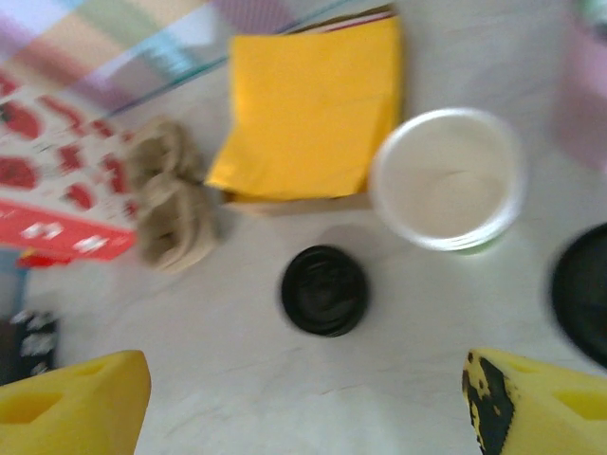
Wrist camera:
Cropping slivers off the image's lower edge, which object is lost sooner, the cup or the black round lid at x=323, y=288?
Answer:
the black round lid
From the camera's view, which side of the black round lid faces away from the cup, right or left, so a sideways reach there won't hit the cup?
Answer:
left
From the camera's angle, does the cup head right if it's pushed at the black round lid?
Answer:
no
